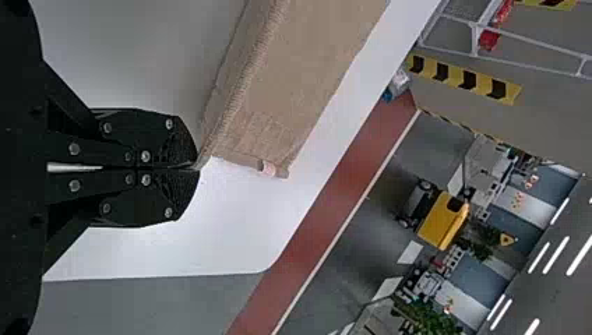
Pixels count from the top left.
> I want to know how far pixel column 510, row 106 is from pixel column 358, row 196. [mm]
roughly 1456 mm
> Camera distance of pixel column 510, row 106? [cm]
roughly 197.1 cm
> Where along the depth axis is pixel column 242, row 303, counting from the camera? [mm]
roughly 2278 mm
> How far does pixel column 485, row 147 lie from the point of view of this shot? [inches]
roughly 241.4 in
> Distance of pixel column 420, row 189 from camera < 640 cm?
yes
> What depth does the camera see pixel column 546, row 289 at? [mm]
roughly 7071 mm
